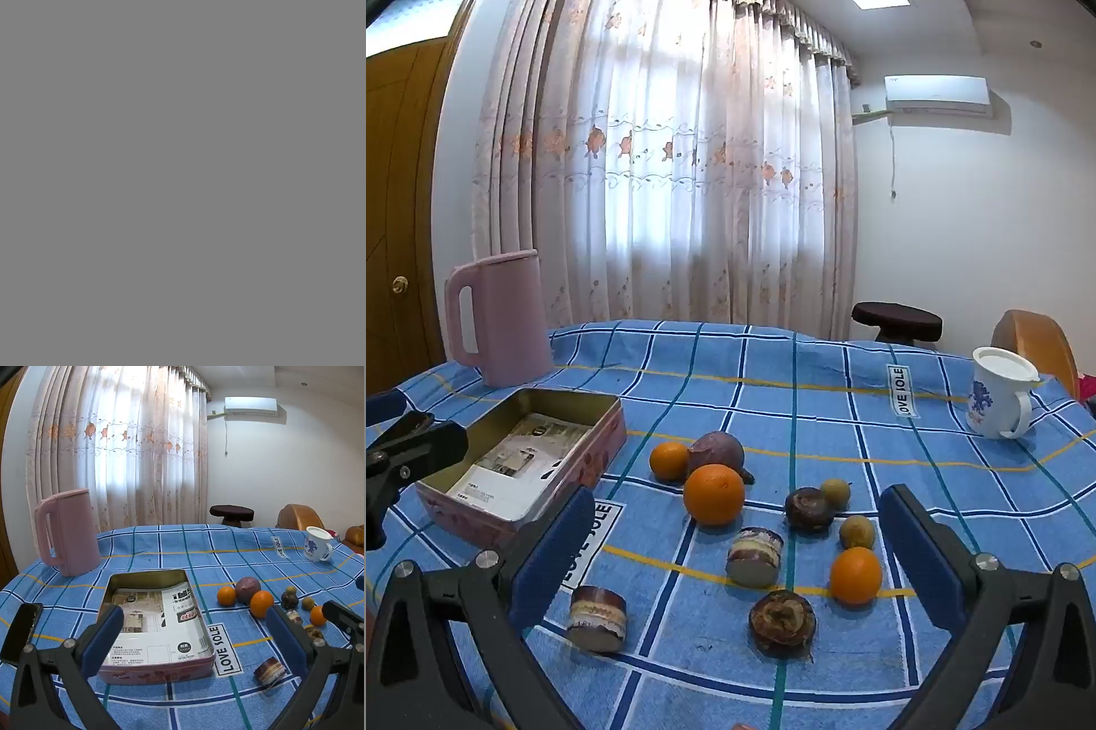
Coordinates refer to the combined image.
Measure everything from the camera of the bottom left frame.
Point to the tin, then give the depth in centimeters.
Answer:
[157, 670], 14.7 centimeters

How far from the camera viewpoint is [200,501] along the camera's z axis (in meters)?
2.484

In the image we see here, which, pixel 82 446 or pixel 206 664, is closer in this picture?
pixel 206 664

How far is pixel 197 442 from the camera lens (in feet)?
6.782

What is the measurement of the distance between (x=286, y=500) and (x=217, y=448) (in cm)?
134.4

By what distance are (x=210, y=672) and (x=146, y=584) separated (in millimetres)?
212

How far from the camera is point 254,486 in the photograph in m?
2.330

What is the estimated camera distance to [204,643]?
0.214 meters

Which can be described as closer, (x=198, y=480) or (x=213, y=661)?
(x=213, y=661)

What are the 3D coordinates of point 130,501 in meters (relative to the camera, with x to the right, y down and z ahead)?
(-0.436, -0.393, 1.351)

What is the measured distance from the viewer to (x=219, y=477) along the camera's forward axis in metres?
2.505

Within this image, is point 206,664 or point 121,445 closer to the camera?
point 206,664

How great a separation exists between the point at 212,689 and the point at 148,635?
125mm

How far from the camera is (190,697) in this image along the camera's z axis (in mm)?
140

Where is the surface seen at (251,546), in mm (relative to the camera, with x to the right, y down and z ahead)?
(220, -7, 511)

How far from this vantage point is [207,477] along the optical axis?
243.5 cm

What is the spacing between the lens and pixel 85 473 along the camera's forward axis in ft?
2.976

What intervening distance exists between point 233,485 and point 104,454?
79.20 inches
